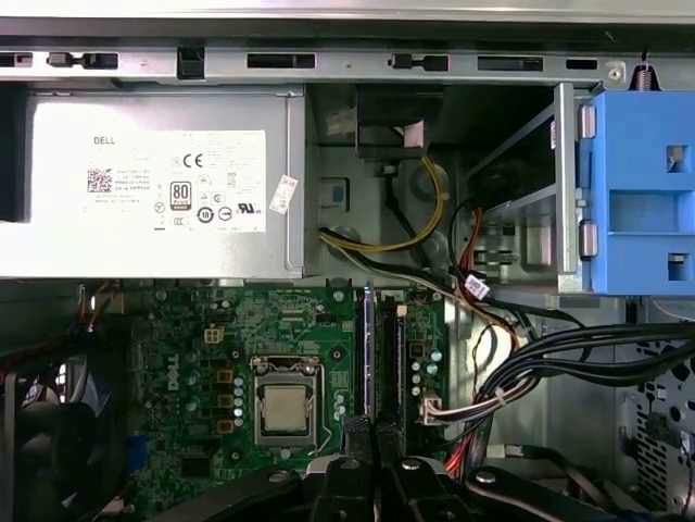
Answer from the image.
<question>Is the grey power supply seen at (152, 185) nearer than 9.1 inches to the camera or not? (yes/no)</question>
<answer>yes</answer>
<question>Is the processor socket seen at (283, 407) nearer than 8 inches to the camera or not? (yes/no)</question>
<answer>no</answer>
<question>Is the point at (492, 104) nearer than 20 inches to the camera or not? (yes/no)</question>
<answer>yes</answer>
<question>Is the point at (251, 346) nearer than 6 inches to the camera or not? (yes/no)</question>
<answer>no</answer>
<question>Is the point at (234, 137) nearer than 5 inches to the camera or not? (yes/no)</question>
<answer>no</answer>
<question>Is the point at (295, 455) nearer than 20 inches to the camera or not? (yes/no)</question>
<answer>yes</answer>
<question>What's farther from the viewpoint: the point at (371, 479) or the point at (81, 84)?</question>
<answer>the point at (81, 84)</answer>
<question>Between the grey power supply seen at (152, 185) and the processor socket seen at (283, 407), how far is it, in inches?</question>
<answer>around 7.6 inches</answer>
